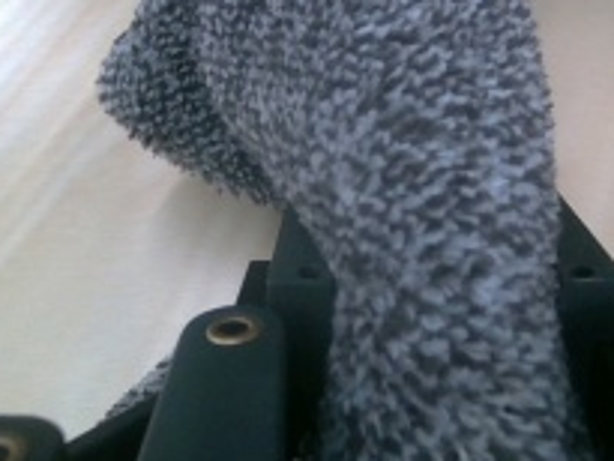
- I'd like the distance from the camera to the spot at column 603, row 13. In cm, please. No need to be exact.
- 16 cm
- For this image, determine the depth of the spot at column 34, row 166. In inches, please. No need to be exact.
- 6 in
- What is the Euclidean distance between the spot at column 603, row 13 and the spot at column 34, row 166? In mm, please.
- 145 mm
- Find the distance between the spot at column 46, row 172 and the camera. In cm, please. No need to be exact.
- 15 cm
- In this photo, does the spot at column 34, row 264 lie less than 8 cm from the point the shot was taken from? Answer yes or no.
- no
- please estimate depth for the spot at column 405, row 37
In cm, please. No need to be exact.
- 7 cm
